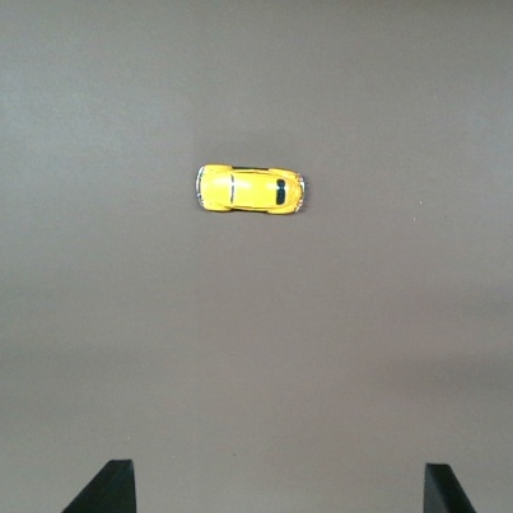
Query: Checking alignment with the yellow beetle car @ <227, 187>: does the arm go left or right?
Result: Left.
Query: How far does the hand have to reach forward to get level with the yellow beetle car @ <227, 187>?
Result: 35.6 cm.
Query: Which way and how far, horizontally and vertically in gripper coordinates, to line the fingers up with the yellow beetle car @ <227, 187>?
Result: Left: 7.7 cm, up: 12.9 cm.
